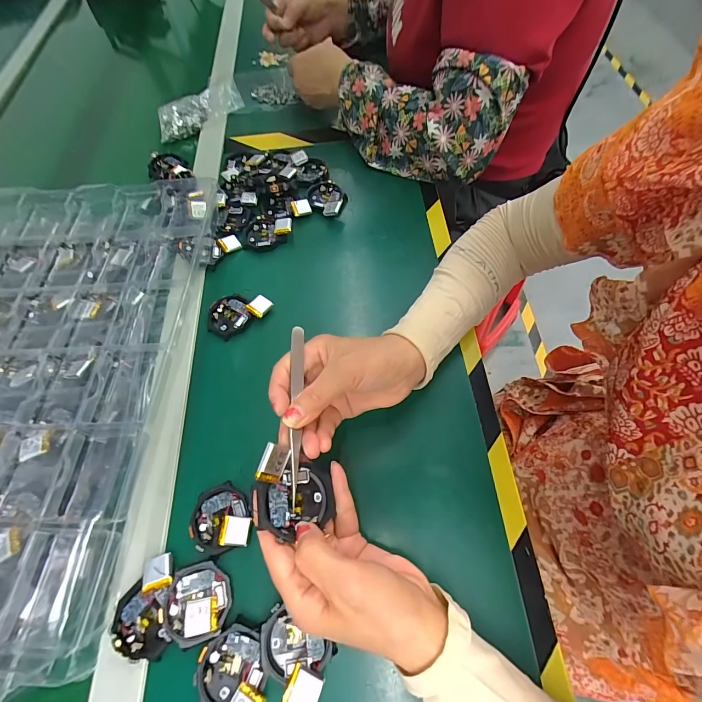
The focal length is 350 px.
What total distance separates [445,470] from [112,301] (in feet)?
1.240

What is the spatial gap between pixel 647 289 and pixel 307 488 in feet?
0.869

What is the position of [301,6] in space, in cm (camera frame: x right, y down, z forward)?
(-6.8, -48.0, 48.9)

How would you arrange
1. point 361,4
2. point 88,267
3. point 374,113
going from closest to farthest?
point 88,267 → point 374,113 → point 361,4

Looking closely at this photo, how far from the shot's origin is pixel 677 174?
186 mm

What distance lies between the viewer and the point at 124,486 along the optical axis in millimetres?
318

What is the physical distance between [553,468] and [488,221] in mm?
273

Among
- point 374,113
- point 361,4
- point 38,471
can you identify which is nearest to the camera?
point 38,471

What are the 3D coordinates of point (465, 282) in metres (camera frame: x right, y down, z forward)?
(0.107, -0.064, 0.327)

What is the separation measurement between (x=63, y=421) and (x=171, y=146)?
1.503 feet

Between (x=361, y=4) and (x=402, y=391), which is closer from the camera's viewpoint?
(x=402, y=391)

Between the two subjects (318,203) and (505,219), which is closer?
(505,219)

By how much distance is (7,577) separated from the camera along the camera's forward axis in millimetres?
255

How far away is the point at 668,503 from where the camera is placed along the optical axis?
216 mm

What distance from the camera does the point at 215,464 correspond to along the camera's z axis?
0.331 meters

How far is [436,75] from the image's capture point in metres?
0.398

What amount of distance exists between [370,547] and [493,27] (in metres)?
0.481

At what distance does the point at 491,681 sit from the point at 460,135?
1.581 ft

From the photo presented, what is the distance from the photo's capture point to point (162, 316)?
34.6 centimetres

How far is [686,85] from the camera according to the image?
0.191 meters

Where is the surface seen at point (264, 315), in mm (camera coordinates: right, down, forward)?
(-95, -39, 384)

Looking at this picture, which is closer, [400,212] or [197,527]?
[197,527]

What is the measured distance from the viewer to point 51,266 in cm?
39.5
